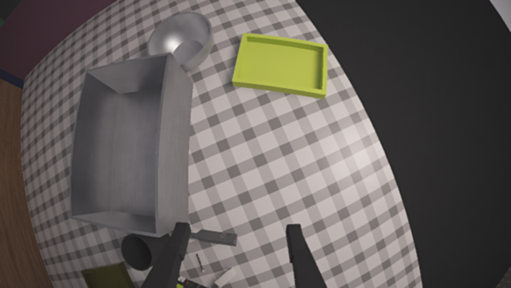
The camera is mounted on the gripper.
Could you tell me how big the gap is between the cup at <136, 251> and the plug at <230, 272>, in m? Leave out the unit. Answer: 0.090
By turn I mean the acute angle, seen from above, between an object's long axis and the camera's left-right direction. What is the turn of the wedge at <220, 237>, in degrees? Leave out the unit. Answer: 5
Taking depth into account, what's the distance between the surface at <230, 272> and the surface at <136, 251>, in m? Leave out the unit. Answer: 0.156
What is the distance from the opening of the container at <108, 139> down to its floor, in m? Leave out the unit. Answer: 0.103
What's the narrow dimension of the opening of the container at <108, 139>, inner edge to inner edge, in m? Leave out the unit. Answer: 0.156
